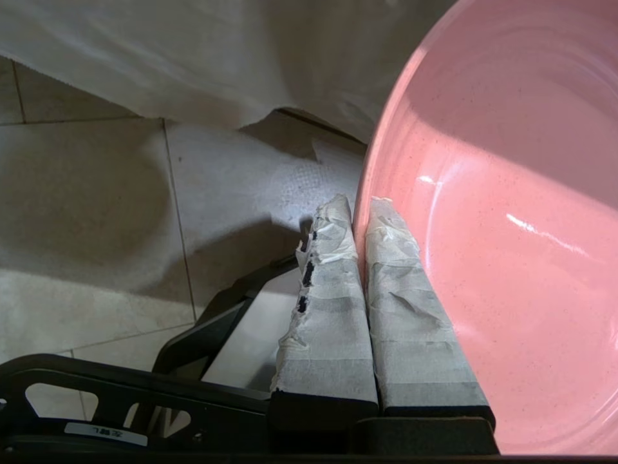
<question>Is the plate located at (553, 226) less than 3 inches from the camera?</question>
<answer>nope</answer>
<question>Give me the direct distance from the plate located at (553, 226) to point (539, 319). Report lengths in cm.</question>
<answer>about 4.0 centimeters</answer>
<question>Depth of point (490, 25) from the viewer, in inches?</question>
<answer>about 5.9 inches</answer>
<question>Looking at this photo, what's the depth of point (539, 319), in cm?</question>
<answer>about 17.2 centimeters</answer>
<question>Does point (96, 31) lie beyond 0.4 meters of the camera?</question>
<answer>nope</answer>
